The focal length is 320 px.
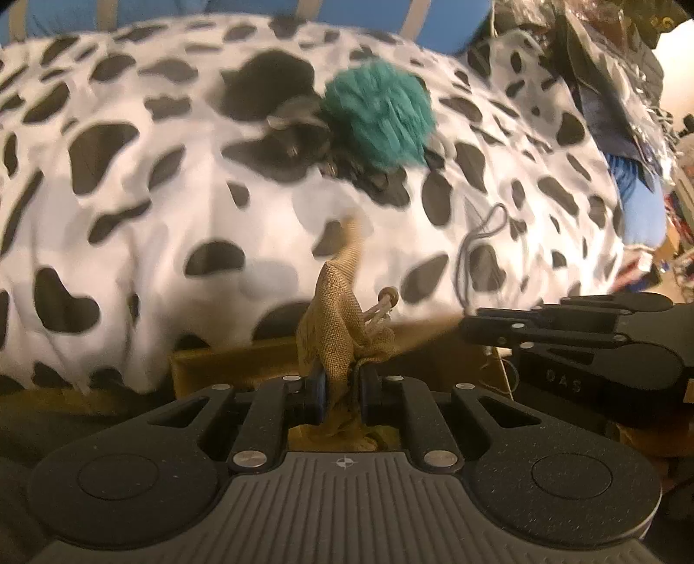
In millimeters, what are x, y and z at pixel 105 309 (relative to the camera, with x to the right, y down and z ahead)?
(-193, 17, 208)

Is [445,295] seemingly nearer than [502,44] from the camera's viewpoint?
Yes

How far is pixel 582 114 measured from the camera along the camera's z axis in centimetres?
46.4

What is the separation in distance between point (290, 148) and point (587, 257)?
508 mm

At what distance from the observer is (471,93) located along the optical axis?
1.648 feet

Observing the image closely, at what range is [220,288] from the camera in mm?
246

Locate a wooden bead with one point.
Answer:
(392, 297)

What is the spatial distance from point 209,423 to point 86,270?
0.708ft

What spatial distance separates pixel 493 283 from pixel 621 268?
417mm

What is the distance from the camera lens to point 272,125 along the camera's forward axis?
0.320 m

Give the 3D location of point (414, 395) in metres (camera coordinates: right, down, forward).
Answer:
(0.020, 0.031, 0.088)

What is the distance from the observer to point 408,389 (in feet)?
0.308

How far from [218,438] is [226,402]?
1.2 cm

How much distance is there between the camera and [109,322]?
0.212m

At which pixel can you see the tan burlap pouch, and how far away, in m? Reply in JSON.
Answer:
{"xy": [335, 313], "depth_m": 0.126}

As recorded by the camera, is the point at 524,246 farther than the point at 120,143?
Yes

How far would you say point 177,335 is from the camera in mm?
240

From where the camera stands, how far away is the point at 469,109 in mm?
467

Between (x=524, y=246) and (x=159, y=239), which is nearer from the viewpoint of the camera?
(x=159, y=239)

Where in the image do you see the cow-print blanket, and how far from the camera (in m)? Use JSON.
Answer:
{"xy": [173, 225], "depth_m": 0.229}
